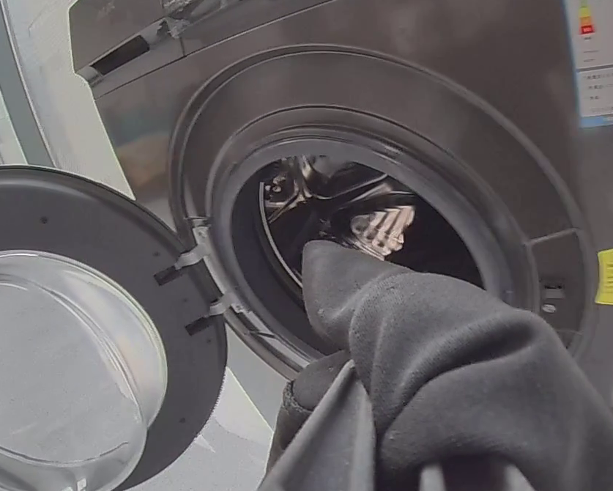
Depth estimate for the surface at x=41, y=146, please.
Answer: around 223 centimetres
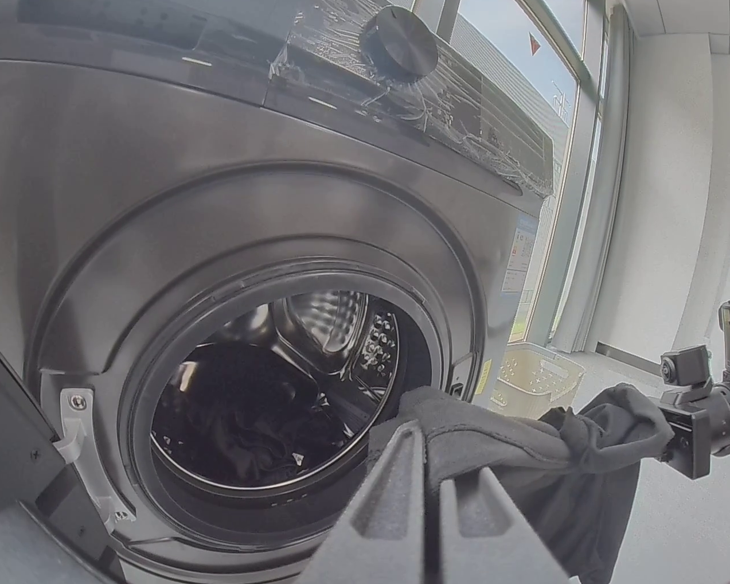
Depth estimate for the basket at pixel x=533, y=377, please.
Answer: around 95 centimetres
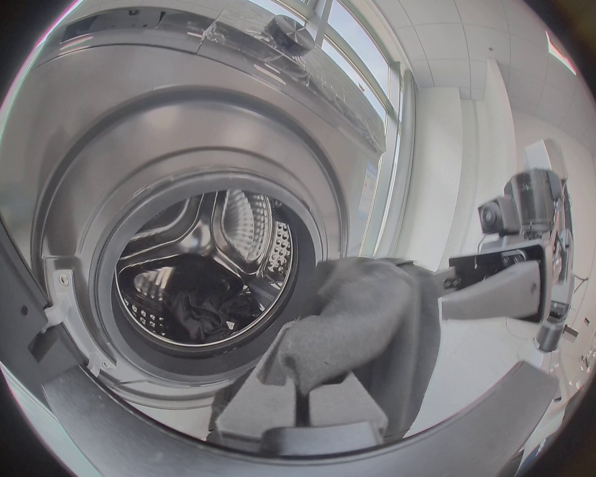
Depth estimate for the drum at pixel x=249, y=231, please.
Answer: around 51 centimetres
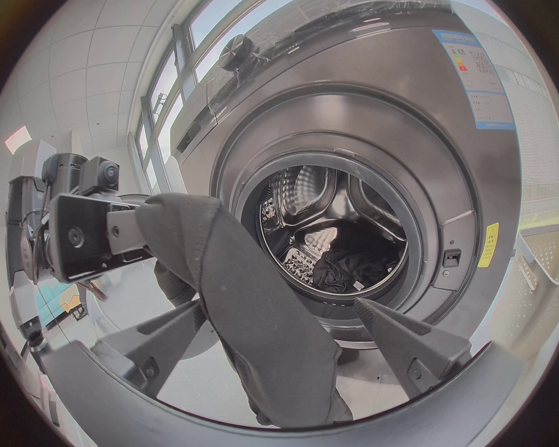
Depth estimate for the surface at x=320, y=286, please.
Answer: around 35 centimetres
